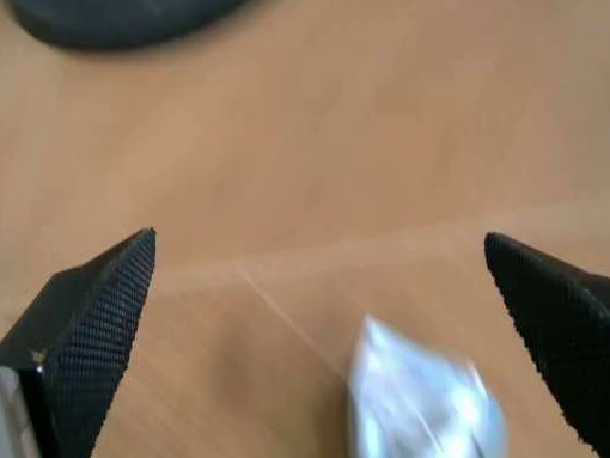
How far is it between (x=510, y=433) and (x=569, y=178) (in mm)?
174

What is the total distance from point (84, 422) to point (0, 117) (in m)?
0.41

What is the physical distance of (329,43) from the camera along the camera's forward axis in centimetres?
40.1

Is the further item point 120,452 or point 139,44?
point 139,44

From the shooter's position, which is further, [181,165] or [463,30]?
[463,30]

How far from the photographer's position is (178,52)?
401 millimetres

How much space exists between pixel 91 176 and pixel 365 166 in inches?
9.72

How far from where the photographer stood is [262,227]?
1.051ft

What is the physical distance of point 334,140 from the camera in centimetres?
35.4

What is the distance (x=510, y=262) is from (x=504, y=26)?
1.193ft

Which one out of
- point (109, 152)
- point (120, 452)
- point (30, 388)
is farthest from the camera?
point (109, 152)

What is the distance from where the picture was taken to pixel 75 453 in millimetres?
75

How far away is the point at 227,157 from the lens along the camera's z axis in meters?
0.35

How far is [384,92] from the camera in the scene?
0.38 meters

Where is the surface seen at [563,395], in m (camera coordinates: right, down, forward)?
(0.060, 0.029, 0.094)

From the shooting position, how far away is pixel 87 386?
79mm

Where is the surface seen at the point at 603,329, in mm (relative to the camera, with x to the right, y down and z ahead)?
(60, 15, 81)

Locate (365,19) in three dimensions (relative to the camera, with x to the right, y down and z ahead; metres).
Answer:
(0.063, -0.165, 0.413)

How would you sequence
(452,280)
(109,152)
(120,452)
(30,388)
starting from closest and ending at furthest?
(30,388) → (120,452) → (452,280) → (109,152)

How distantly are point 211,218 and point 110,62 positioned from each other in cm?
19.1

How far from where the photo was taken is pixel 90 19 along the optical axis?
1.267ft

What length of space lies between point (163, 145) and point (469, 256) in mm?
273
